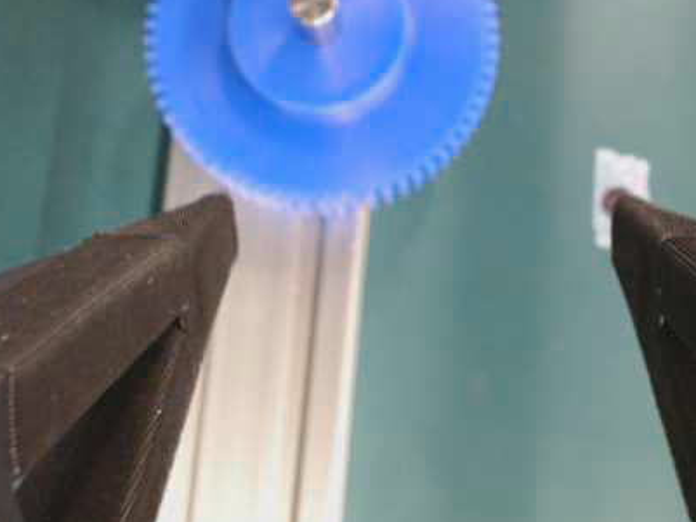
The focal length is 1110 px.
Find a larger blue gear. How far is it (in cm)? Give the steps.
Position in the image: (339, 123)
Edges: (148, 47), (499, 47)
Size in pixels = 499 − 148 = 351 px
Actual size ≈ 9.8 cm
Depth = focal length × actual size / size in pixels = 1110 × 9.8 / 351 = 31.0 cm
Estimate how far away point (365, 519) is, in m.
0.323
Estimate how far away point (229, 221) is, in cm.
16.0
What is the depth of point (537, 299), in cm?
34.8
